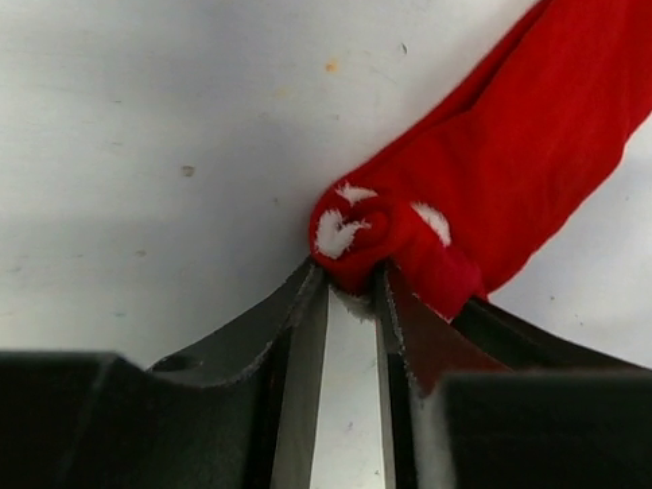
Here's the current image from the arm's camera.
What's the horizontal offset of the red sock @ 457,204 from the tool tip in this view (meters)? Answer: Right 0.032 m
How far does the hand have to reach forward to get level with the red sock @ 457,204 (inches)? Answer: Approximately 0.9 in
